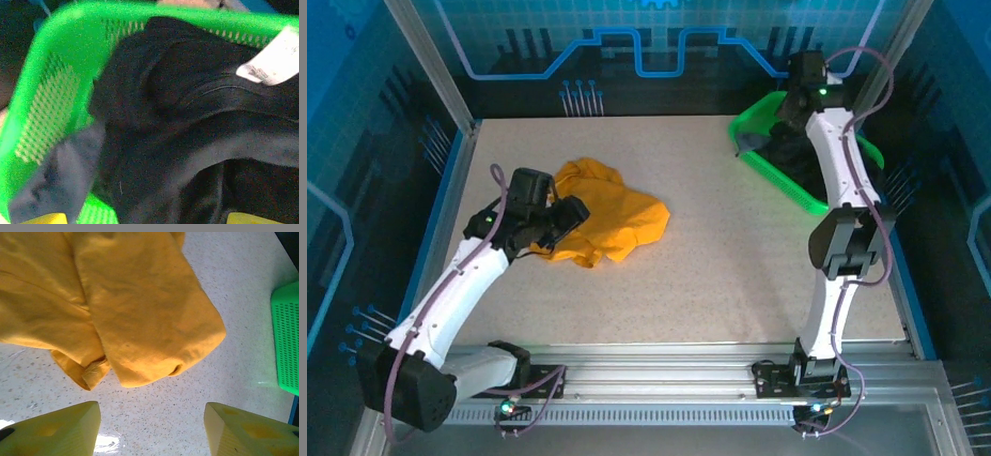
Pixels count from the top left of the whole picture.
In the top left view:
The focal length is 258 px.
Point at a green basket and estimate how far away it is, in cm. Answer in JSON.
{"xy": [23, 109], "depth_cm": 27.9}
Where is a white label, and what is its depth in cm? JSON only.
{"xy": [277, 54], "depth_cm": 24.3}
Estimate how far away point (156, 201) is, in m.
0.20
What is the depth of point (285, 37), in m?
0.25
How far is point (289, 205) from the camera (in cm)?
21.7
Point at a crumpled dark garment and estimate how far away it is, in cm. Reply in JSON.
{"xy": [194, 141], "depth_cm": 20.0}
